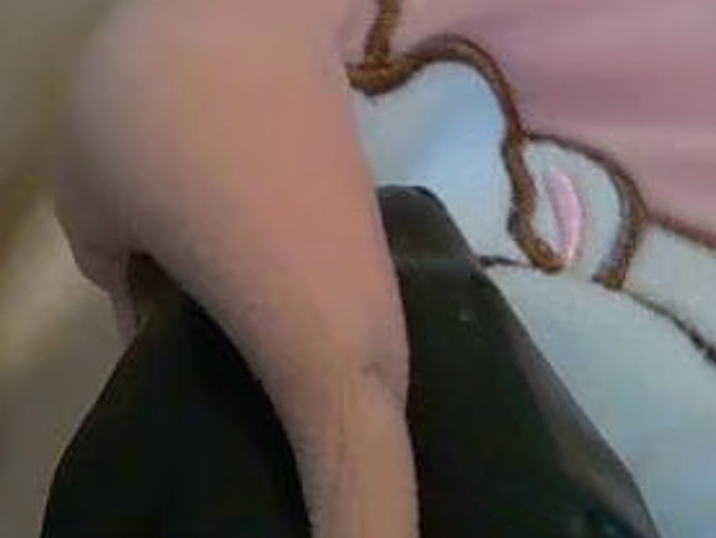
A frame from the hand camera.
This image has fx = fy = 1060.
From where this photo was taken, how far away is point x=202, y=283 in cm?
about 7 cm
Pick the farther one: point x=593, y=135 or point x=463, y=350.
point x=593, y=135
What's the z-distance of point x=272, y=182 from the camera in cm?
about 7 cm
20 cm — is point x=420, y=337 closer than that to the camera? Write 1 for yes and 0 for no.
1
Depth of point x=412, y=518 from the viewer in cm?
about 6 cm
Point x=412, y=518 and point x=593, y=135: distance in cm?
about 8 cm
How far into the scene is point x=339, y=210, counting from the camera in cm?
about 7 cm
How distant is point x=202, y=283 from point x=339, y=210 in cm?
about 1 cm
